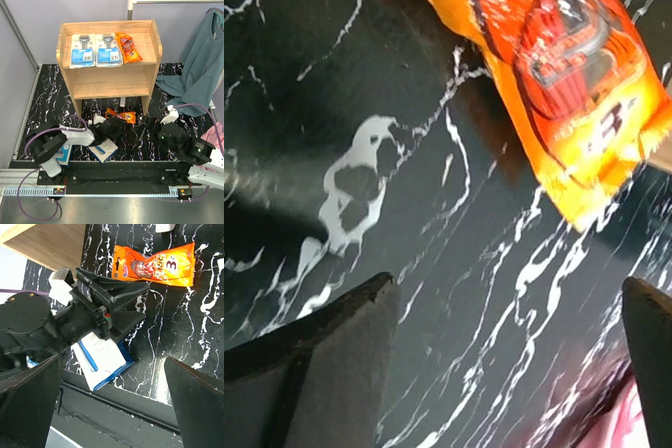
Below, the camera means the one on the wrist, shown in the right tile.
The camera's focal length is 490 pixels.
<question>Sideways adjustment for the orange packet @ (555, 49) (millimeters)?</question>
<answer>12 mm right.</answer>
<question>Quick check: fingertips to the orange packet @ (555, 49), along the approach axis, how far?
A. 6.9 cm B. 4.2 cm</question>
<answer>B</answer>
